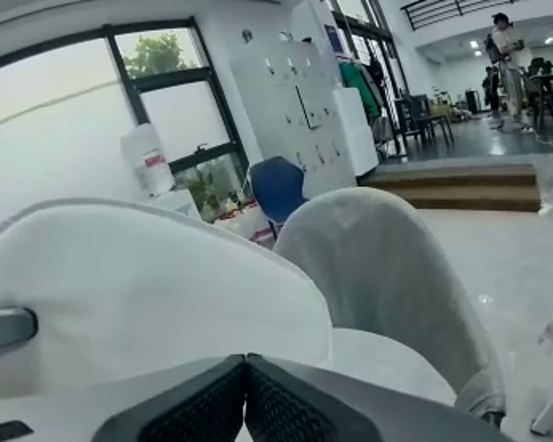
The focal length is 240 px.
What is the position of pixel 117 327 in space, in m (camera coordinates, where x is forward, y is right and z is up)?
(0.168, -0.133, -0.090)

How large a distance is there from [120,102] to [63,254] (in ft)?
7.258

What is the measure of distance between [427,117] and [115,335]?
399.2 cm

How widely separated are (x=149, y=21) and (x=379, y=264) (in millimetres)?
2823

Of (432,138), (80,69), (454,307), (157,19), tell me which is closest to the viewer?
(454,307)

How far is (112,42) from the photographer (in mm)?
1613

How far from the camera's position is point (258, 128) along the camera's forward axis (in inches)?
88.32

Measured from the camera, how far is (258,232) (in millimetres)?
2095

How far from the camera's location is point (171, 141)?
2060 millimetres

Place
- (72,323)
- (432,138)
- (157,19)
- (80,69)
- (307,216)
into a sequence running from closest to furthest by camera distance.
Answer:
(72,323) < (307,216) < (80,69) < (157,19) < (432,138)

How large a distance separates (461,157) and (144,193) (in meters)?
3.083

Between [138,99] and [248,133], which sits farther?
[248,133]

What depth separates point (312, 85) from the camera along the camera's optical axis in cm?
222.5

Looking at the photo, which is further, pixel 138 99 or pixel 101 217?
pixel 138 99

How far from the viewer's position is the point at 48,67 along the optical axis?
4.309 ft

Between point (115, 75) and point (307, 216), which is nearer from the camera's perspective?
point (307, 216)

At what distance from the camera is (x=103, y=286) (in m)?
0.168

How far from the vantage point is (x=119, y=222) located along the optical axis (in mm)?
186

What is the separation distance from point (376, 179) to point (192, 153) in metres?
1.988

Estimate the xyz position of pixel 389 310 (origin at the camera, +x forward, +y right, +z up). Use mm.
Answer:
(385, 194, -149)

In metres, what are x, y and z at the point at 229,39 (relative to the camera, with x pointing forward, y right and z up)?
(2.113, -0.429, 1.842)

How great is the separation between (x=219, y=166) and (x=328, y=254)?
2159mm

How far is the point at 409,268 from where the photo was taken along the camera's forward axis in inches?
13.33
